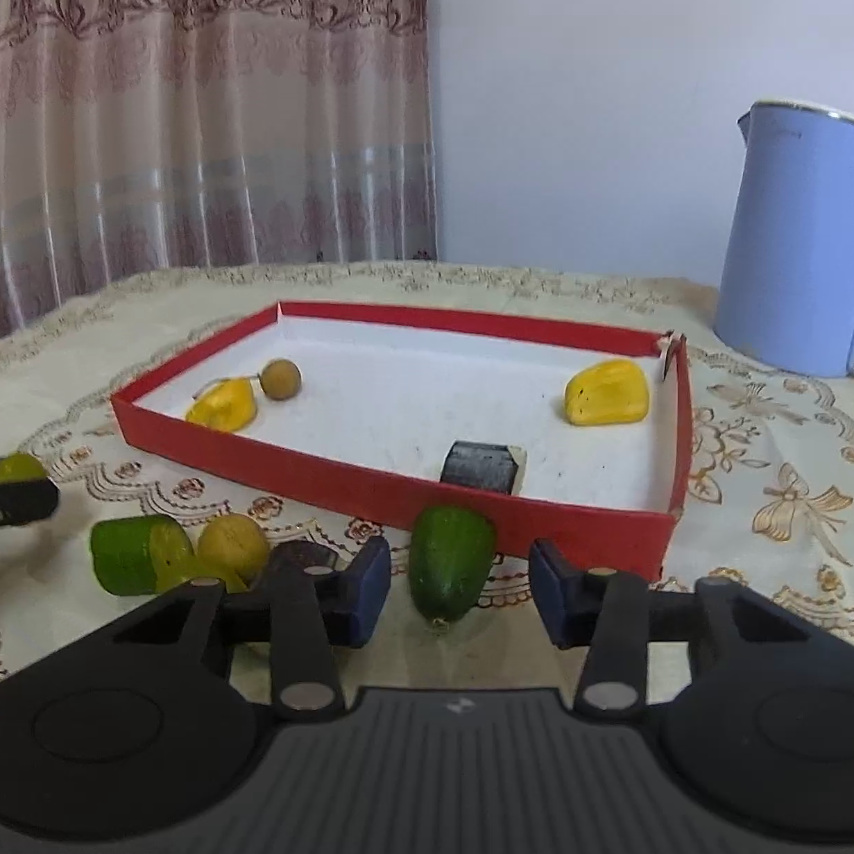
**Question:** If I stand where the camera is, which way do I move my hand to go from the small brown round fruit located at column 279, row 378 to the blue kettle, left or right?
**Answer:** right

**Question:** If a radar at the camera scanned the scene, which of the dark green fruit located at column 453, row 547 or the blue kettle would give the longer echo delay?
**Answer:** the blue kettle

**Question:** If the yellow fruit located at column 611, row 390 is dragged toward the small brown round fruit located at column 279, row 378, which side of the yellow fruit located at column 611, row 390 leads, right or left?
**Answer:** left

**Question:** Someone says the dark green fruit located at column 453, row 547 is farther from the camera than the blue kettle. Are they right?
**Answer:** no

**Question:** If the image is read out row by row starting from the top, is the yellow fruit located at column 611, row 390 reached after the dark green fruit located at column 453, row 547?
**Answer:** no

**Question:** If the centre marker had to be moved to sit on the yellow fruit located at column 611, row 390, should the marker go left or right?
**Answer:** right

